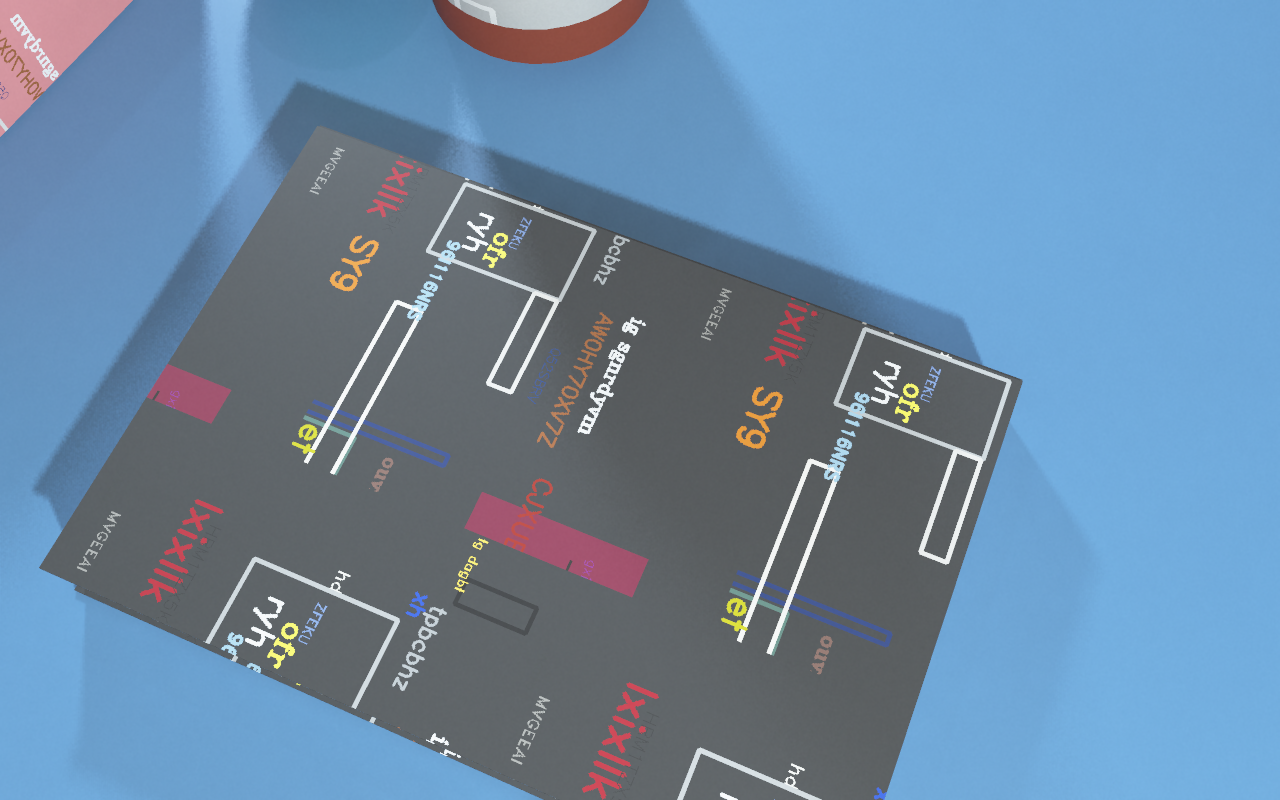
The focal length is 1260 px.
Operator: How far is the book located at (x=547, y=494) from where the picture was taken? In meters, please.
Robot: 0.292m, roughly.
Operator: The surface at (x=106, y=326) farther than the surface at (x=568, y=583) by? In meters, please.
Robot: 0.049m behind.
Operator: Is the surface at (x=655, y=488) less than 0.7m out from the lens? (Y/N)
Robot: Y
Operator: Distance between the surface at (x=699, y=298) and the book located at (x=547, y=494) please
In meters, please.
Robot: Best guess: 0.063m.
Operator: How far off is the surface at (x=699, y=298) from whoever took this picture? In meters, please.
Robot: It's roughly 0.312m from the lens.
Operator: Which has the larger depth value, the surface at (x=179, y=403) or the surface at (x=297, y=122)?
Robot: The surface at (x=297, y=122).
